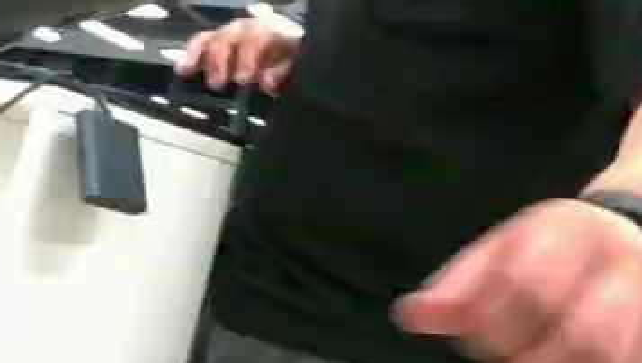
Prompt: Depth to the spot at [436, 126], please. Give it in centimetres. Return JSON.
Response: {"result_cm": 58.7}

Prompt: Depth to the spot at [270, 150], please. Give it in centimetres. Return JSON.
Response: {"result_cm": 67.1}

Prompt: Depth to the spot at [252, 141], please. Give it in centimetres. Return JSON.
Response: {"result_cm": 69.3}

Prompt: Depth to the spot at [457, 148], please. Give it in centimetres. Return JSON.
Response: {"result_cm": 58.0}

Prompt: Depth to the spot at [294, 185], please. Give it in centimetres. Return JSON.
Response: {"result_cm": 64.8}

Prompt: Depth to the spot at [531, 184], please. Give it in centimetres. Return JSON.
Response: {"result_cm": 56.8}

